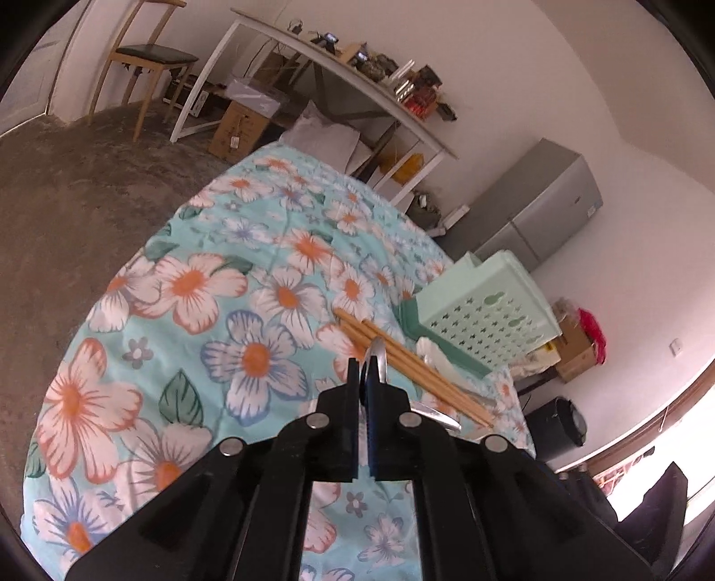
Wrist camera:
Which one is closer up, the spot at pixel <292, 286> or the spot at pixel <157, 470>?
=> The spot at pixel <157, 470>
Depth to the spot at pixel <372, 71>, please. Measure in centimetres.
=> 98.3 centimetres
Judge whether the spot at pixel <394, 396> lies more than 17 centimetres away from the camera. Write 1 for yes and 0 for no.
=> 0
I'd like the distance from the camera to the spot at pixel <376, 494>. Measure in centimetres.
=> 14.6 centimetres
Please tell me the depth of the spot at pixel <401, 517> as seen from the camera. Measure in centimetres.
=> 14.2 centimetres
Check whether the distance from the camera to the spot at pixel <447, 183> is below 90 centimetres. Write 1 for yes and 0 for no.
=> 0
